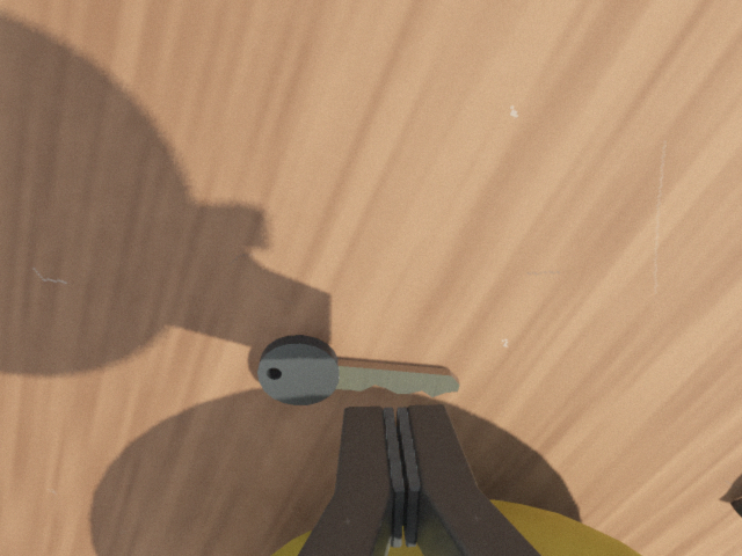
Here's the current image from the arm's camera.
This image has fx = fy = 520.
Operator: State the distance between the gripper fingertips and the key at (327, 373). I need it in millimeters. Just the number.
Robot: 29
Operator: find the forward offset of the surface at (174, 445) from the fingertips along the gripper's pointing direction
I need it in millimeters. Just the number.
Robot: 31
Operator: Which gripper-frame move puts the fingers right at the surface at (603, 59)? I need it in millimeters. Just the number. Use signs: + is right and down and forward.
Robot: +38, -70, +25
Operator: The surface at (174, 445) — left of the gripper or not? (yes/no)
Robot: Yes.
